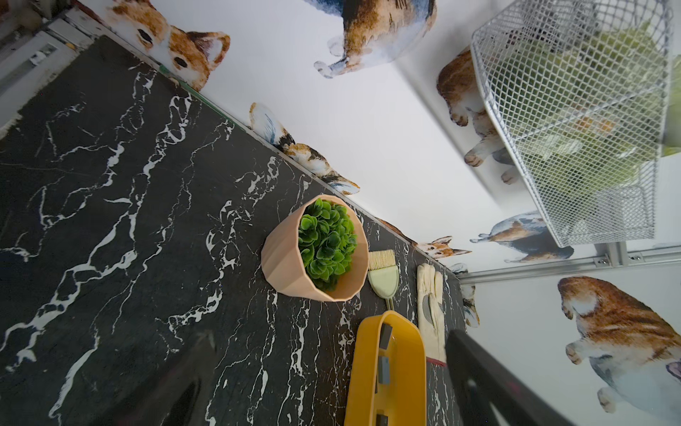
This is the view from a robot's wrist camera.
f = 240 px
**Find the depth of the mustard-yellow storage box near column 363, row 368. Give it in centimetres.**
40.3 cm

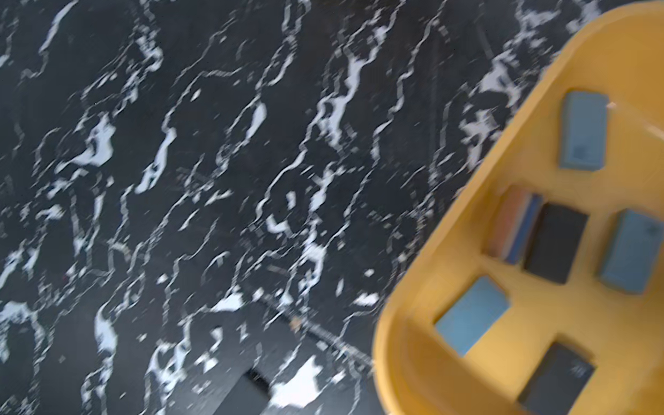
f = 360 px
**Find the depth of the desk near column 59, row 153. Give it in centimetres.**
29.9 cm

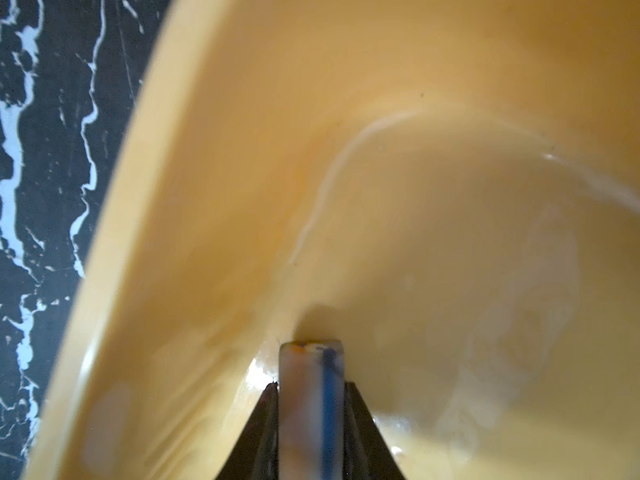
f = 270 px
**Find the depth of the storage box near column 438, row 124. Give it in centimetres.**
8.1 cm

